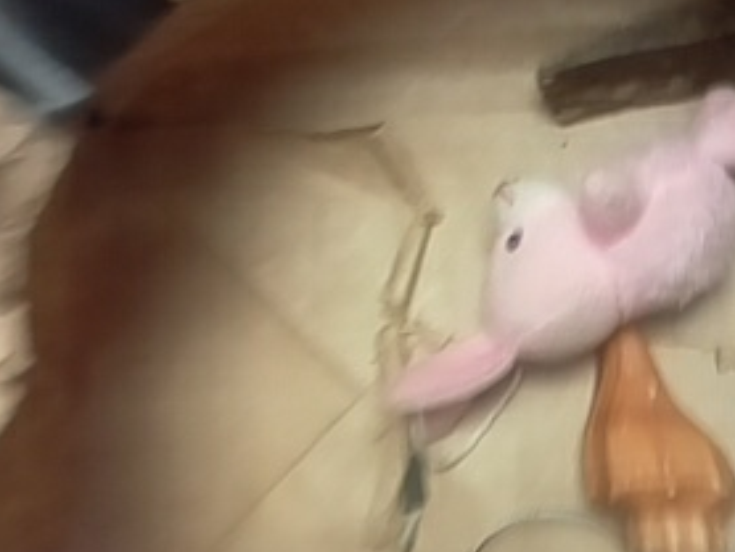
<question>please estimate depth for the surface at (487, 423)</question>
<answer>approximately 21.6 cm</answer>
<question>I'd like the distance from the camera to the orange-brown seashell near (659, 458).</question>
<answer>approximately 18.9 cm</answer>
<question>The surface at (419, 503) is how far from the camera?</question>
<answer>approximately 21.7 cm</answer>
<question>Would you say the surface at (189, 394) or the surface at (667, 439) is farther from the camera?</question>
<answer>the surface at (189, 394)</answer>
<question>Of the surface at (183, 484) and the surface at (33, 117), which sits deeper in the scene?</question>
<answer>the surface at (183, 484)</answer>
